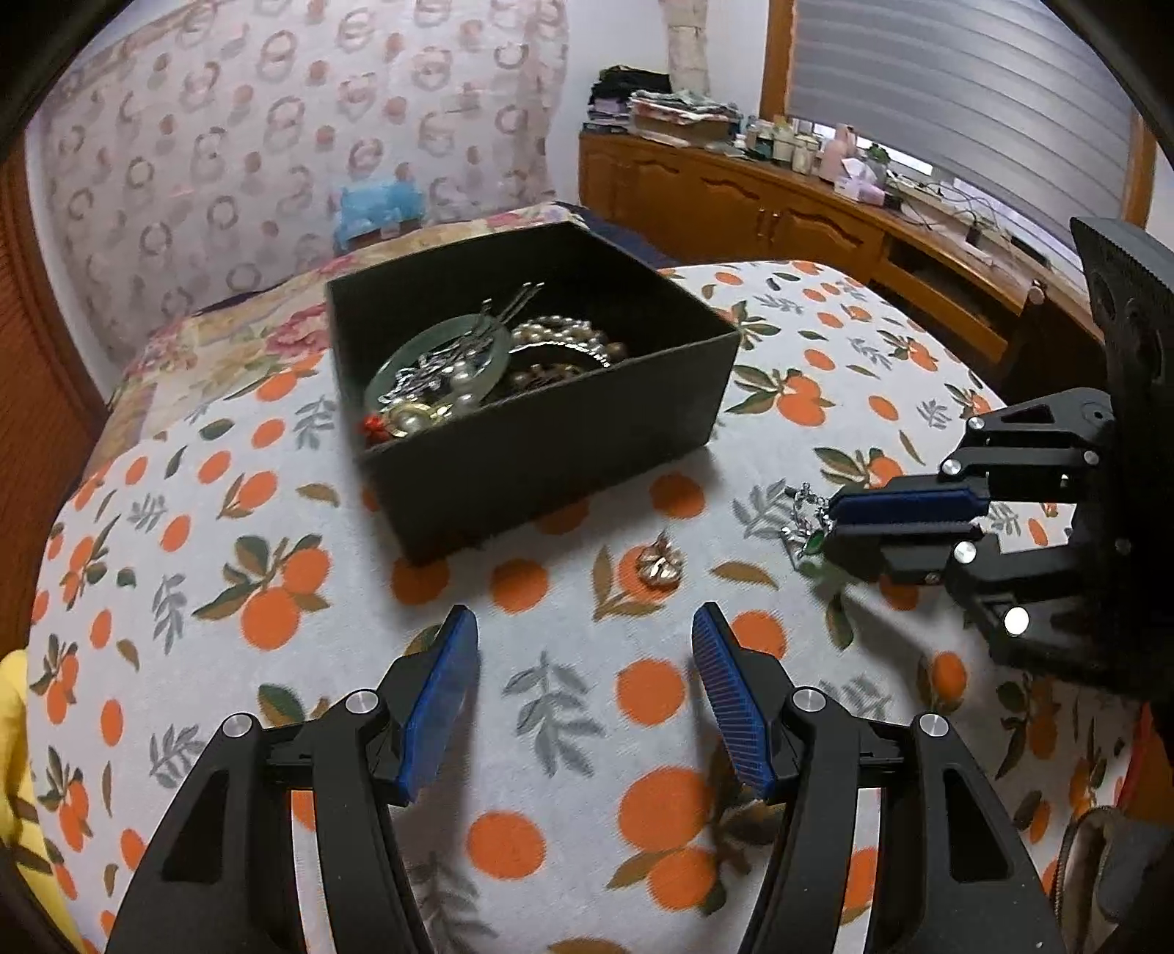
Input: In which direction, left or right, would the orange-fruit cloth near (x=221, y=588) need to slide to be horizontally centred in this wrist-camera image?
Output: right
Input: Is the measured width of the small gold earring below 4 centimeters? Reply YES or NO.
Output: YES
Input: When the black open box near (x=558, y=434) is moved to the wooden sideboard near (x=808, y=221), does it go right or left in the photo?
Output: right
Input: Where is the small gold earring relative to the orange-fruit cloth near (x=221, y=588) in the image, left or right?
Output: right
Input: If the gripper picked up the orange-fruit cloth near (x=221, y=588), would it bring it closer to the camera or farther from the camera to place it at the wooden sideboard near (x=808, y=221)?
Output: farther
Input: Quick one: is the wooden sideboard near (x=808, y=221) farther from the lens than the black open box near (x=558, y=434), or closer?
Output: farther
